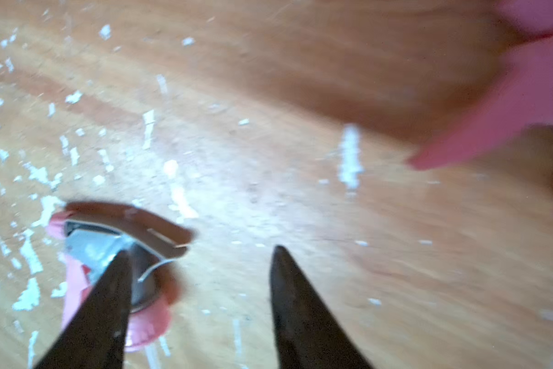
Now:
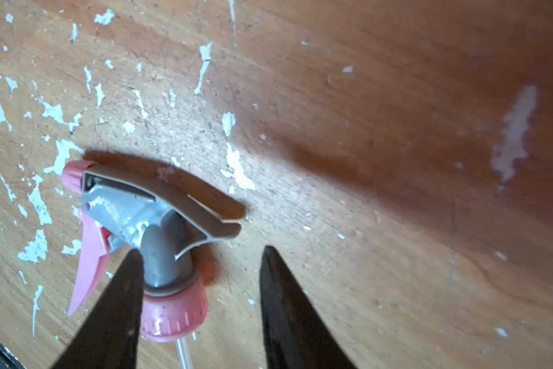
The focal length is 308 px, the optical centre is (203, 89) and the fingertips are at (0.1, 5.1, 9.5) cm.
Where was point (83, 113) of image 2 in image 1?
[63, 172]
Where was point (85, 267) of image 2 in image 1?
[70, 302]
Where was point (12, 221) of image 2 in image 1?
[7, 274]
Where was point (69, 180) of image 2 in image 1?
[54, 229]
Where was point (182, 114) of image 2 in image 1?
[138, 165]
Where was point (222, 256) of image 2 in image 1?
[179, 276]
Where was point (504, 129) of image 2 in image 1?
[343, 153]
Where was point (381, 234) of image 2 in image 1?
[286, 239]
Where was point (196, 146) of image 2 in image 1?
[151, 189]
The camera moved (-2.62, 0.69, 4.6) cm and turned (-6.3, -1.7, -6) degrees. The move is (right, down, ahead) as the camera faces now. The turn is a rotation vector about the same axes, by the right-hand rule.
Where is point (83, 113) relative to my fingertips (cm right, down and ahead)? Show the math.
Same point in image 1: (63, 172)
Lens distortion: small
Without the rotation = (63, 172) rotated by (6.3, 1.7, 6) degrees = (71, 122)
Disparity in x = 71 − 83 = -12 px
Pixels from centre = 71 − 203 = -132 px
Depth = (focal length × move right − pixels from centre × move ahead) ÷ disparity = (308 × (-2.62) − (-132) × 4.6) ÷ (-12) = (-806.96 − (-607.2)) ÷ (-12) = -199.76 ÷ (-12) = 16.6 cm
Right of the camera = (x − centre x) × depth ÷ focal length = (83 − 203) × 16.6 ÷ 308 = -6.5 cm
Down from the camera = (y − centre y) × depth ÷ focal length = (113 − 89) × 16.6 ÷ 308 = 1.3 cm
Offset = (right, down, depth) − fingertips = (-6.5, 1.3, 16.6) − (0.1, 5.1, 9.5) = (-6.6, -3.8, 7.1) cm
Between the fingers? no
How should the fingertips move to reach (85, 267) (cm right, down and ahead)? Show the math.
Same point in image 1: (70, 302)
Lens distortion: small, but non-square pixels can throw off triangulation
Estimated depth ≈ 16.0 cm
Right of the camera ≈ -6.1 cm
Down from the camera ≈ 8.6 cm
Offset = (right, down, depth) − fingertips = (-6.1, 8.6, 16.0) − (0.1, 5.1, 9.5) = (-6.2, 3.5, 6.5) cm
Between the fingers? no
